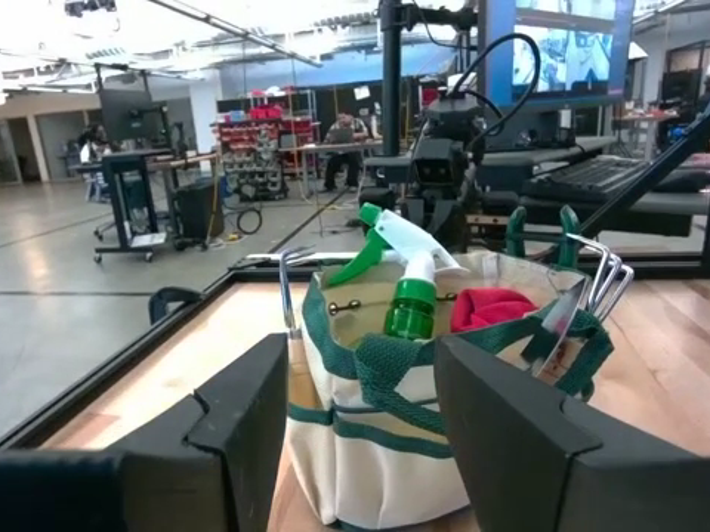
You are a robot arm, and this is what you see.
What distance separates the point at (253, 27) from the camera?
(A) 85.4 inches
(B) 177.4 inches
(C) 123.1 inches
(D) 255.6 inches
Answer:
(B)
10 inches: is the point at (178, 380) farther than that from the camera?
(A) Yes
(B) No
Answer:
(A)
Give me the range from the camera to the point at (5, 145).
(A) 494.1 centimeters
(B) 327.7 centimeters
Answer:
(A)
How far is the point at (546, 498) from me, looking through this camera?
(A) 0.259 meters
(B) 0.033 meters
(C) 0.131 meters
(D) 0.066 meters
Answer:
(D)
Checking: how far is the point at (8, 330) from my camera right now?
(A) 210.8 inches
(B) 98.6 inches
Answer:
(B)
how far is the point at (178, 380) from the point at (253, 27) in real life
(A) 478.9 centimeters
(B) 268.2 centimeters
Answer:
(A)
